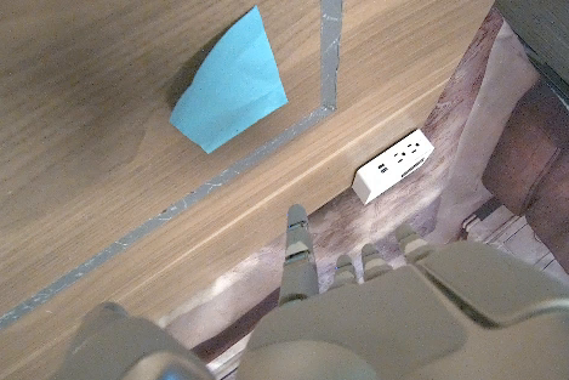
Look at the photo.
The real width of the white power strip at column 394, row 164 is roughly 5.8cm.
The distance from the light blue sticky note at column 228, row 94 to the white power strip at column 394, row 164 is 37.1cm.
